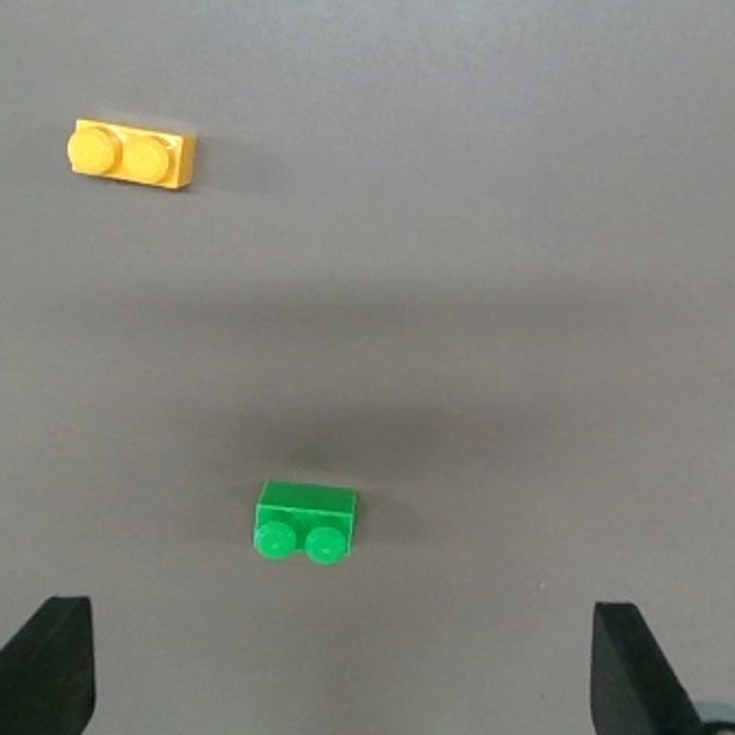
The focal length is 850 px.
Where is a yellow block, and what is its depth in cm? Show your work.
Pixel: (103, 149)
Opposite edges: (68, 144), (191, 164)
Size in pixels = sqrt((191 - 68)^2 + (164 - 144)^2) = 125 px
Physical size ≈ 7.0 cm
Distance = focal length * physical size / size in pixels = 850 * 7.0 / 125 = 47.6 cm
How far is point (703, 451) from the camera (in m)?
0.583
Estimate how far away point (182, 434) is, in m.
0.578
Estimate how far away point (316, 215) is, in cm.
54.3
